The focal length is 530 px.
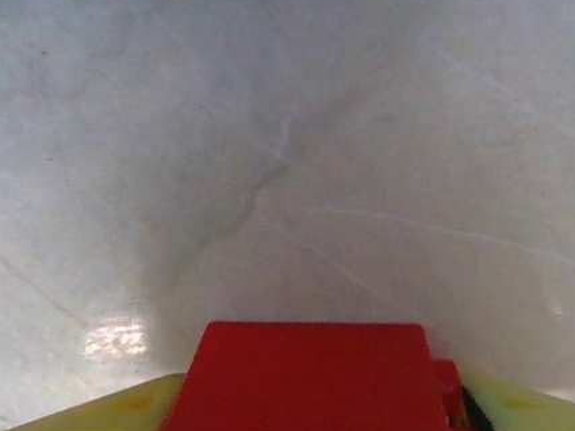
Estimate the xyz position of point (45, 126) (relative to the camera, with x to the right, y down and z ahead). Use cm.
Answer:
(-3.8, -1.4, 8.6)

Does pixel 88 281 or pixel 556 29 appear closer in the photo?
pixel 556 29

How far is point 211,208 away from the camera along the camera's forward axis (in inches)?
3.49

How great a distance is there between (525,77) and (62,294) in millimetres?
86

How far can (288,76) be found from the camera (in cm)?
7.9

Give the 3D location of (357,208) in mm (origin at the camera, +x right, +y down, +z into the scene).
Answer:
(12, -1, 86)

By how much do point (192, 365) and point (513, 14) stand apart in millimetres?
71

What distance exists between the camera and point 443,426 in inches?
2.76

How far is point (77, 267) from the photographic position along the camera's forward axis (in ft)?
0.31

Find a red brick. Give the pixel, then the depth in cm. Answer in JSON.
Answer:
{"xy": [313, 409], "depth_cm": 7.4}

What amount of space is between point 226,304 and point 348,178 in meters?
0.03

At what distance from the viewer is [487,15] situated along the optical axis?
73 millimetres

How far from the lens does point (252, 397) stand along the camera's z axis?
0.08 m

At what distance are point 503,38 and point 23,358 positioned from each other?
101mm

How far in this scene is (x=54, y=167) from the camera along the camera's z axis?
3.49 inches

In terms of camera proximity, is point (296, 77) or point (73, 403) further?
point (73, 403)

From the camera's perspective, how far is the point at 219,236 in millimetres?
90
